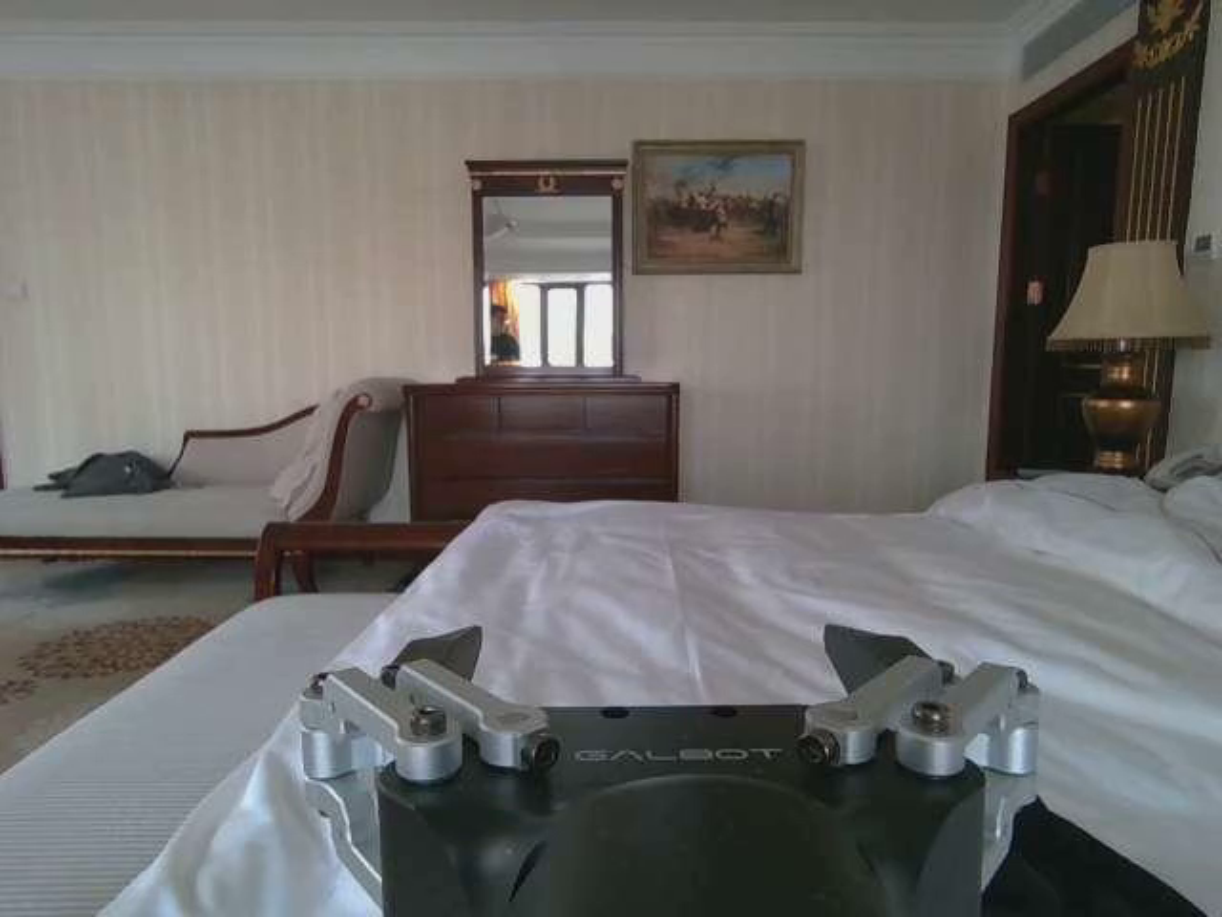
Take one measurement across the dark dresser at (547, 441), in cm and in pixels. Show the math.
Physical span ≈ 113.0 cm
Edge pixels: (407, 449), (678, 434)
Apparent span = √((678 - 407)² + (449 - 434)²) = 271 px
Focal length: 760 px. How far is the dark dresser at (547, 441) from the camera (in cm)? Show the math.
Distance = focal length · physical span / apparent span = 760 · 113.0 / 271 = 316.9 cm
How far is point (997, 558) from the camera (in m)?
1.265
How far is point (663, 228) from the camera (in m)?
3.487
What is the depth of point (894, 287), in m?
3.542
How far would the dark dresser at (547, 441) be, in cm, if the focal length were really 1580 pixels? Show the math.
Distance = focal length · physical span / apparent span = 1580 · 113.0 / 271 = 658.8 cm
